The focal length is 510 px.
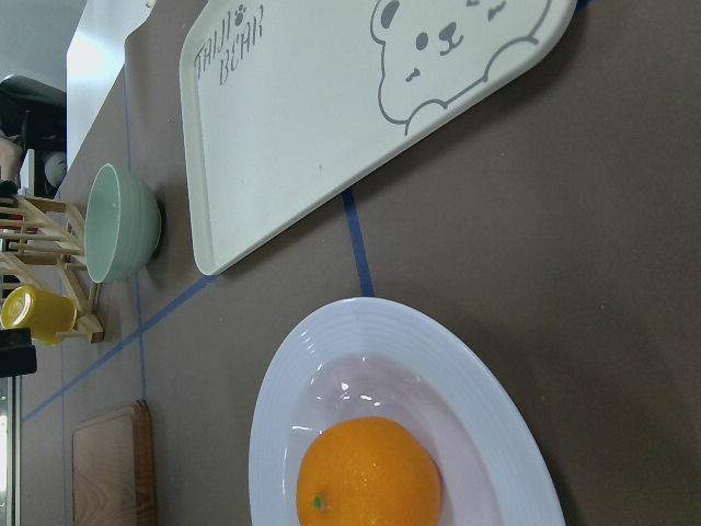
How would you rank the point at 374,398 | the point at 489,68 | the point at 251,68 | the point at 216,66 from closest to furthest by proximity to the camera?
the point at 489,68 → the point at 374,398 → the point at 251,68 → the point at 216,66

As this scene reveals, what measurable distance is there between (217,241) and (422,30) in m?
0.266

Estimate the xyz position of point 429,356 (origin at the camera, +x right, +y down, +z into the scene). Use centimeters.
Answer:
(3.6, 4.4, 23.3)

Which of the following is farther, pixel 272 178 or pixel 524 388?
pixel 272 178

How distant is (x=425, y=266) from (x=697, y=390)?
0.449 feet

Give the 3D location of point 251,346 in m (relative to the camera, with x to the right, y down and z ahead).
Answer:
(-0.082, 0.070, 0.415)

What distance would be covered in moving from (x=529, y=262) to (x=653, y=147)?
2.68 inches

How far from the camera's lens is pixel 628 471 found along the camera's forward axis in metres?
0.197

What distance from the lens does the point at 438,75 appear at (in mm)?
278

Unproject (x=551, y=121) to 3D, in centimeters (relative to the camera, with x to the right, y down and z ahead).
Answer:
(9.1, -6.4, 23.0)

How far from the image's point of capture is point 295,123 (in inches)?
15.04

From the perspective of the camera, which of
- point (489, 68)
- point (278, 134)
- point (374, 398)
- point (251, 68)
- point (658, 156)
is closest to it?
point (658, 156)

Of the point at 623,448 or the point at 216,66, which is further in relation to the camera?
the point at 216,66

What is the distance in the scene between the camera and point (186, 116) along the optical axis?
51.8cm

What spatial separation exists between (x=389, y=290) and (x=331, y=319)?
4.0cm

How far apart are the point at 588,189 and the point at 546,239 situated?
2.8 cm

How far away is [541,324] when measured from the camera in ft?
0.745

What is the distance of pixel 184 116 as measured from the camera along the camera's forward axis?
51.7 cm

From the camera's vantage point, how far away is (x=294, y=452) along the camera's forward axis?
12.56 inches

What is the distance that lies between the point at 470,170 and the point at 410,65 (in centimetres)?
8.0

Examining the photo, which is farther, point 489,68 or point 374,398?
point 374,398

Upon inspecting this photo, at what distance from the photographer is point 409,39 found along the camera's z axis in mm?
298

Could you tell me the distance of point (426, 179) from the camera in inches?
11.17
